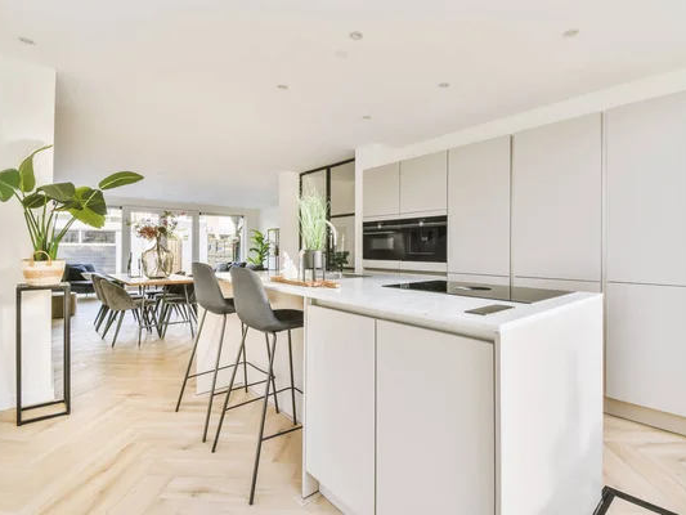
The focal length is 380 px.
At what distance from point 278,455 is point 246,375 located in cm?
90

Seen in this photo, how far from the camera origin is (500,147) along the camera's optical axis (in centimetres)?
305

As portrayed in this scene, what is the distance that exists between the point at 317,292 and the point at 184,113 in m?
2.74

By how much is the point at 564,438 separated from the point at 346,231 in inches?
159

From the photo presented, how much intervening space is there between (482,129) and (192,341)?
4.03 metres

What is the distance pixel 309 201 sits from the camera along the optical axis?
2038mm

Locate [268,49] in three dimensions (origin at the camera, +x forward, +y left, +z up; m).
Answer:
(2.34, 0.46, 1.28)

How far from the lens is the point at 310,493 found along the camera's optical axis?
67.6 inches

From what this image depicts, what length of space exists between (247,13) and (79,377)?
3208 mm

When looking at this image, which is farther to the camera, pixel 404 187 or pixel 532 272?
pixel 404 187

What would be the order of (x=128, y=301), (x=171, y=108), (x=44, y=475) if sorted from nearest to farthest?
(x=44, y=475)
(x=171, y=108)
(x=128, y=301)

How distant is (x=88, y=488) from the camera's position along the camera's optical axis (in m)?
1.80

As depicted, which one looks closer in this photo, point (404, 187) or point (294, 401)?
point (294, 401)

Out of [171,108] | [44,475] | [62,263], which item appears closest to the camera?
[44,475]

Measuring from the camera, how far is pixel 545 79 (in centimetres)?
266

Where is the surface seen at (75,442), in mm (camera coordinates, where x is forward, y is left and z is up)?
(2227, 1536, -1064)

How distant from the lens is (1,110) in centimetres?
261

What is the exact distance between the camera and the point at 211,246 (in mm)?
10532

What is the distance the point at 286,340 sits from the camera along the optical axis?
2.52m

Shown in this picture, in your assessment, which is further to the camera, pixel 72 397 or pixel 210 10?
pixel 72 397

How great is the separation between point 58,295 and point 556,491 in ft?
21.8

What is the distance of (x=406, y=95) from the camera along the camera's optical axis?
3029 millimetres

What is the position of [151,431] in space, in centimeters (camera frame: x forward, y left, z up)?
(236, 117, -107)
